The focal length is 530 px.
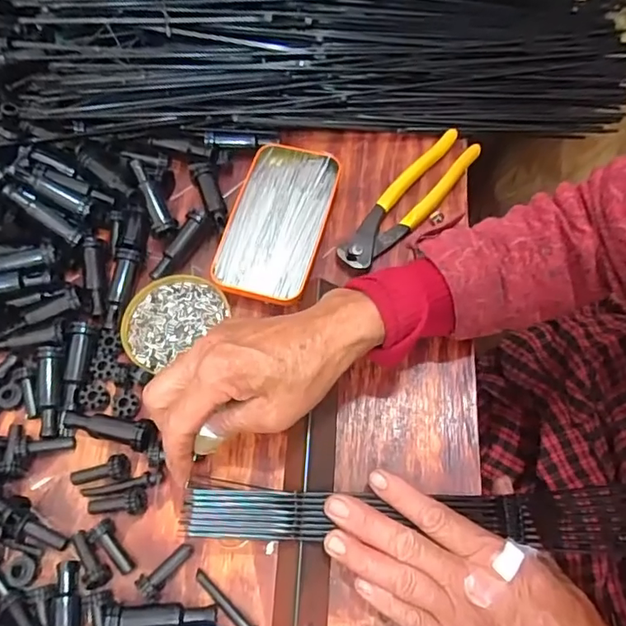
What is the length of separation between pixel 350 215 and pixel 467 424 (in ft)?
0.65

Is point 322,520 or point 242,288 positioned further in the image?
point 242,288

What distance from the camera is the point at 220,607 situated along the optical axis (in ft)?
1.08

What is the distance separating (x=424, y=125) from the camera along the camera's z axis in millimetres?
502

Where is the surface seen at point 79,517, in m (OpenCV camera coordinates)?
(-0.162, 0.143, 0.365)

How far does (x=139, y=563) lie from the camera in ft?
1.15

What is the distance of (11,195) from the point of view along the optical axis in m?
0.43

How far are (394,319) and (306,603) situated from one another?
0.19 metres

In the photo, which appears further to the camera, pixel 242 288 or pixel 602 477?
pixel 602 477

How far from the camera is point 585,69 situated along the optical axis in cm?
51.9

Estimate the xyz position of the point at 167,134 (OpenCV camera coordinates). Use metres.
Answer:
(-0.129, -0.156, 0.486)

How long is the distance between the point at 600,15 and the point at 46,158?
548 mm

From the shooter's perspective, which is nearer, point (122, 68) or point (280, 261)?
point (280, 261)

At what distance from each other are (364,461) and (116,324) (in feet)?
0.72

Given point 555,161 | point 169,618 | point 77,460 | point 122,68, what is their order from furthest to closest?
point 555,161
point 122,68
point 77,460
point 169,618

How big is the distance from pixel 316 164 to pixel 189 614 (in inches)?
14.34

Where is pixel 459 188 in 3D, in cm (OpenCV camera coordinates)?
(12.9, -10.7, 47.1)

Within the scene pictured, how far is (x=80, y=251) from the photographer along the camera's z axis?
17.46 inches

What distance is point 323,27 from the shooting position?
1.717 feet

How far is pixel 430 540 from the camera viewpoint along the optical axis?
32.6 cm

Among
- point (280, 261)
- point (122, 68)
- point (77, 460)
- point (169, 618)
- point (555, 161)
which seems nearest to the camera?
point (169, 618)

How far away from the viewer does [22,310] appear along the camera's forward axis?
16.80 inches

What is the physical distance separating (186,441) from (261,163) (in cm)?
26.0
